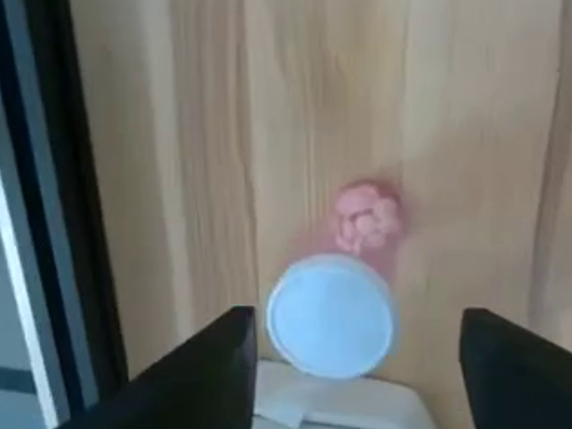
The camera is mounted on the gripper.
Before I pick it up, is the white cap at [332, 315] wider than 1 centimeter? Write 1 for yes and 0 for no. 1
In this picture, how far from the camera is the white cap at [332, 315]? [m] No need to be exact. 0.11 meters
